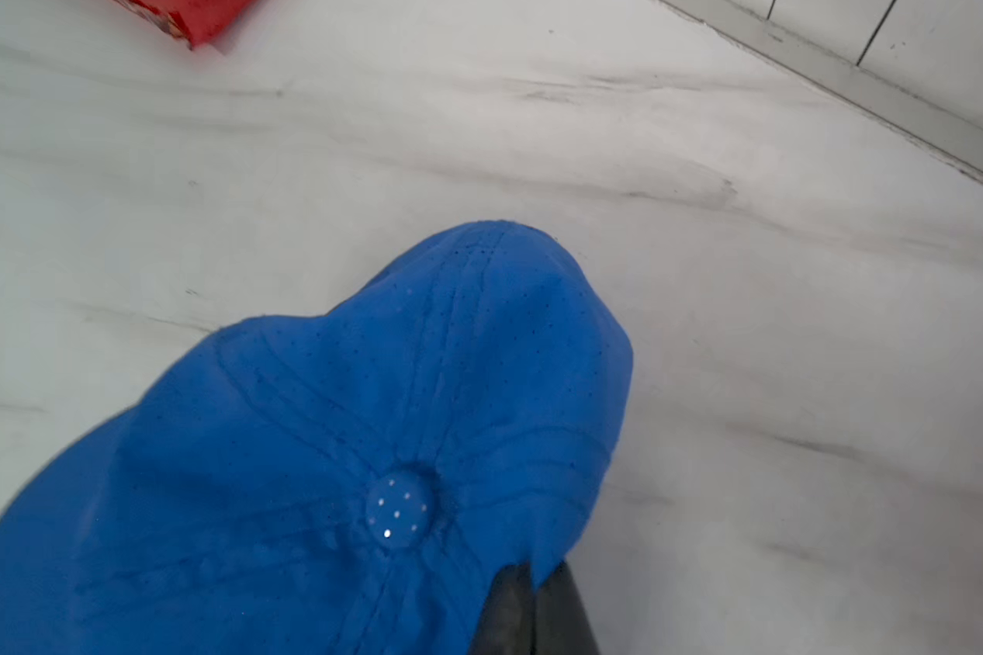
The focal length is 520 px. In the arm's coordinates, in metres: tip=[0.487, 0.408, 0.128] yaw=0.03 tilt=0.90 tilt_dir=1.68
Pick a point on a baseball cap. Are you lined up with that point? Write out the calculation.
Baseball cap: at (228, 580)
Going straight down, the gripper lands at: (562, 571)
Offset right in the picture ≈ -0.056 m
Offset up in the picture ≈ 0.002 m
Picture right, in the arm's axes = (cos(yaw), sin(yaw)) = (cos(0.03), sin(0.03)) = (1.000, 0.030)
Picture up, in the arm's axes = (-sin(yaw), cos(yaw)) = (-0.030, 1.000)
Move = offset right * picture right + offset up * picture up = -0.056 * (1.000, 0.030) + 0.002 * (-0.030, 1.000) = (-0.056, 0.000) m
Target = tip + move = (0.487, 0.408) + (-0.056, 0.000) = (0.431, 0.408) m
Distance to move = sqrt((-0.056)^2 + 0.000^2) = 0.056 m
Lined up (within 0.02 m)? 0.056 >= 0.02, so no
